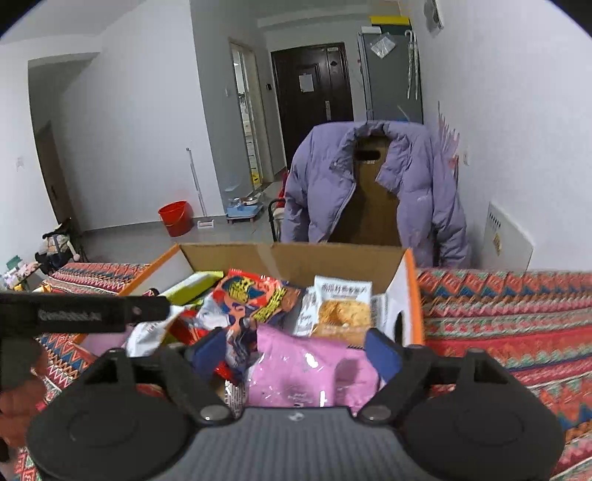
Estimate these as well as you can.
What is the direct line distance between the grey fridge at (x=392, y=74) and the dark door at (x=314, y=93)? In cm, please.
Straight line: 206 cm.
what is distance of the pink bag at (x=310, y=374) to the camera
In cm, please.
I'd say 20 cm.
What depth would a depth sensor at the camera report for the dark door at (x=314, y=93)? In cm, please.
370 cm, roughly.
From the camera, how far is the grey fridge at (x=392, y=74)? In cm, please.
I'd say 198 cm.
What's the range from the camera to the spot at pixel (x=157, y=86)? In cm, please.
Maybe 200 cm.
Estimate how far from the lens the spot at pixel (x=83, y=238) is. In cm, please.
321 cm, roughly.
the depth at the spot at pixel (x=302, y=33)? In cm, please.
312 cm from the camera.
